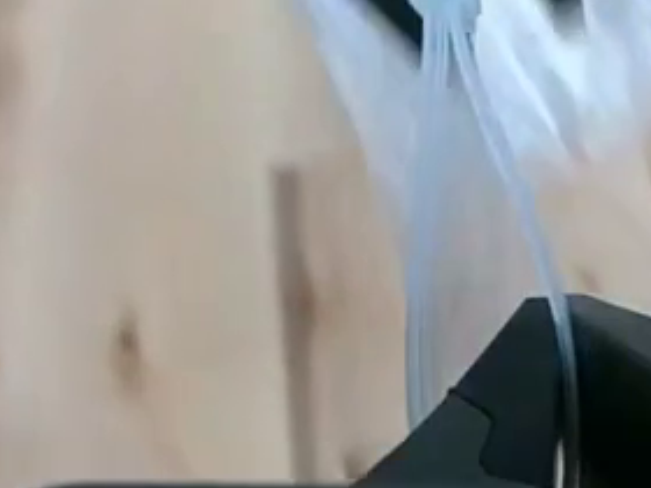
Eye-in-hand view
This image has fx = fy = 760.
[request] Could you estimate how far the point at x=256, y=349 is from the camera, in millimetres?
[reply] 256 millimetres
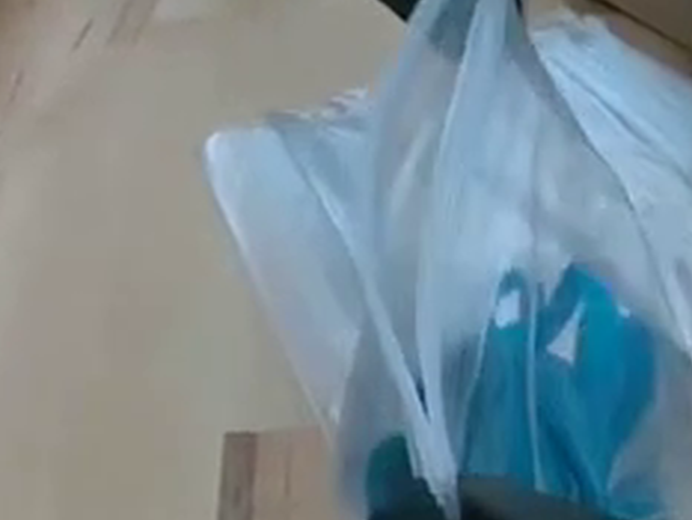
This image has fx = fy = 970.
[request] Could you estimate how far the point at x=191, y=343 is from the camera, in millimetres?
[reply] 290 millimetres
